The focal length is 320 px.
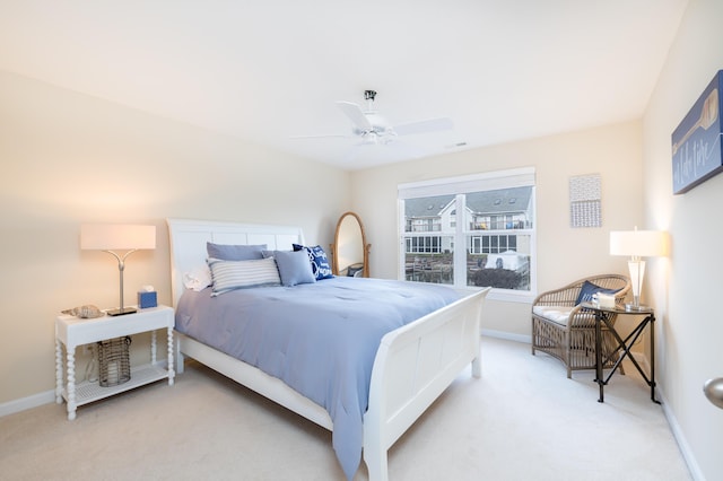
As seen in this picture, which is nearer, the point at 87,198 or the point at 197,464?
the point at 197,464

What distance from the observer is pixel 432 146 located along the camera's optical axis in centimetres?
424

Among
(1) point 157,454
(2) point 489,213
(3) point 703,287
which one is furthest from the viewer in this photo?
(2) point 489,213

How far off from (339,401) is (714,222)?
6.44 feet

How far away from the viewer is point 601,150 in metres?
3.55

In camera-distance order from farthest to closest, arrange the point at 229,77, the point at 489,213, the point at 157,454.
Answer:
1. the point at 489,213
2. the point at 229,77
3. the point at 157,454

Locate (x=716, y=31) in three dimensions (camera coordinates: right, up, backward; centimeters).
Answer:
(158, 93, -143)

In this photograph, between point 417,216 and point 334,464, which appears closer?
point 334,464

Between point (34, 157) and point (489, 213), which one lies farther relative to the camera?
point (489, 213)

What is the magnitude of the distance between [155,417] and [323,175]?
12.2 ft

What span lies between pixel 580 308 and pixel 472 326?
0.97m

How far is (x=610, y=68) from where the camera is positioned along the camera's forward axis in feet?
7.81

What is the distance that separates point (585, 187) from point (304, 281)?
3284 mm

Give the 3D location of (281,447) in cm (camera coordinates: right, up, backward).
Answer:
(-49, -127, -198)

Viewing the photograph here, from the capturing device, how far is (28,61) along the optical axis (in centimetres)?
228

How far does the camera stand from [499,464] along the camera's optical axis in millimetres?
1812

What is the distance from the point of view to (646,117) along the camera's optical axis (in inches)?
122

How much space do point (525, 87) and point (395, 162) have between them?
256 cm

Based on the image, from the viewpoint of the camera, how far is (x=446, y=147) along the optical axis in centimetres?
430

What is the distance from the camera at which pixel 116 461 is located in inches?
73.9

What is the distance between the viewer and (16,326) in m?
2.45

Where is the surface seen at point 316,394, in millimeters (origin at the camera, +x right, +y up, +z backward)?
(-243, -839, -1755)

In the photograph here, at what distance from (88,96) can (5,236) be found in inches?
51.6
